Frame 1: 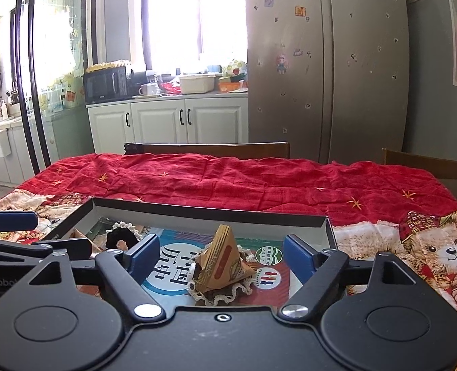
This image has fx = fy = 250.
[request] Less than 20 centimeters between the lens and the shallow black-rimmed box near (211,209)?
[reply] No
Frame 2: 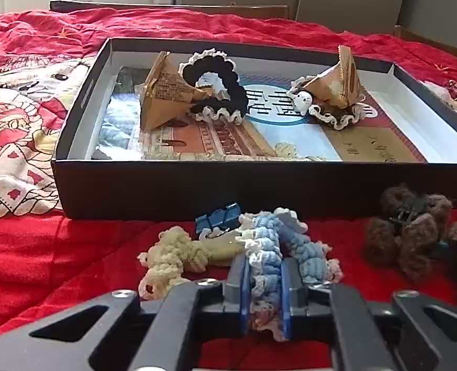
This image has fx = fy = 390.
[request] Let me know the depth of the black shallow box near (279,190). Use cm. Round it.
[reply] 22
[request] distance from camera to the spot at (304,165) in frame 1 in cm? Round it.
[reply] 48
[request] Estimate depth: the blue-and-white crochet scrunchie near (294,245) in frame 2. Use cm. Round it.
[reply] 18
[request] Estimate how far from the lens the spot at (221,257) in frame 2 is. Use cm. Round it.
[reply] 18
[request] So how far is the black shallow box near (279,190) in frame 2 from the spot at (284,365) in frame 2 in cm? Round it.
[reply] 10
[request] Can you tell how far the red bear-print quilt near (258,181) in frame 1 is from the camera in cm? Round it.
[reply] 45
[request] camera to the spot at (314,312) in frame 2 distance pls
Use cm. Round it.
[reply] 9
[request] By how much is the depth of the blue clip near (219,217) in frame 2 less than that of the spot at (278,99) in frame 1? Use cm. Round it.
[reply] 101
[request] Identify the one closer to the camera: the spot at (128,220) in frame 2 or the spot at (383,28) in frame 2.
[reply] spot at (128,220) in frame 2
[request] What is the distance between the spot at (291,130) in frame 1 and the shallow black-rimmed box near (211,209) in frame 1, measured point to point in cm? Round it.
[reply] 109
